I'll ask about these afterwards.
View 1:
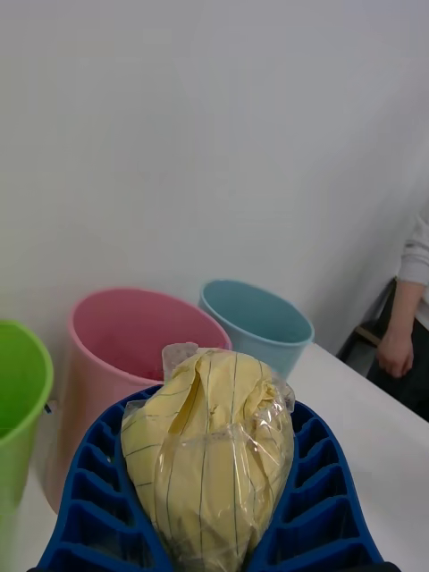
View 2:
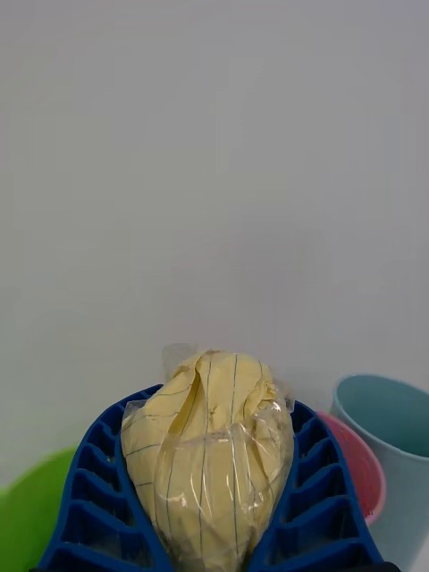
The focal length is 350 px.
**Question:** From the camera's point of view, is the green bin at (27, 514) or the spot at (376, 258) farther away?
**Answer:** spot at (376, 258)

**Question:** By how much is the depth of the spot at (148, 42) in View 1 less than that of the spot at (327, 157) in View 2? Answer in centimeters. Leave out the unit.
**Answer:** 7.2

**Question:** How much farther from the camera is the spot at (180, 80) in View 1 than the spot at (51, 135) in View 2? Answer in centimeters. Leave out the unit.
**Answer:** 9.2

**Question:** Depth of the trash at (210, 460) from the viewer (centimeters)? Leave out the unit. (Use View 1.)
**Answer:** 8.2

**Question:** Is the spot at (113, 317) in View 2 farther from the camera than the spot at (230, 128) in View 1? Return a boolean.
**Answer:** false

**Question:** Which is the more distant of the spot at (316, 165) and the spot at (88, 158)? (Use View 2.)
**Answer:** spot at (316, 165)

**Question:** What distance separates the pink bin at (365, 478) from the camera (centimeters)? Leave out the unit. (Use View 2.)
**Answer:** 35.0

